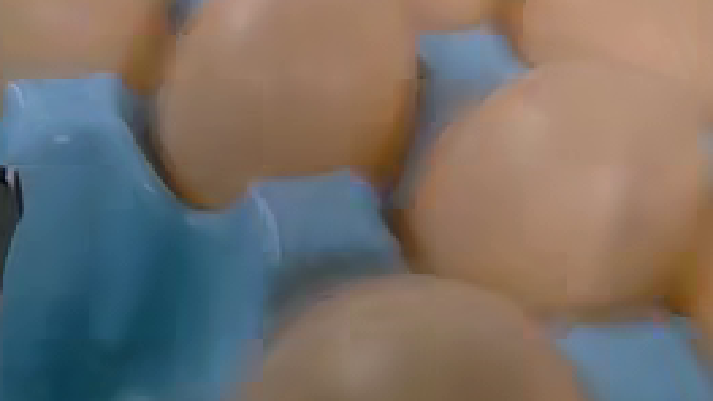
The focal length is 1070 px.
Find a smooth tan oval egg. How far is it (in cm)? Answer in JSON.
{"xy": [291, 69], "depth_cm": 16.2}
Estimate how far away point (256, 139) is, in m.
0.160
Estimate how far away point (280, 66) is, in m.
0.161
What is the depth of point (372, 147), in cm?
16.5
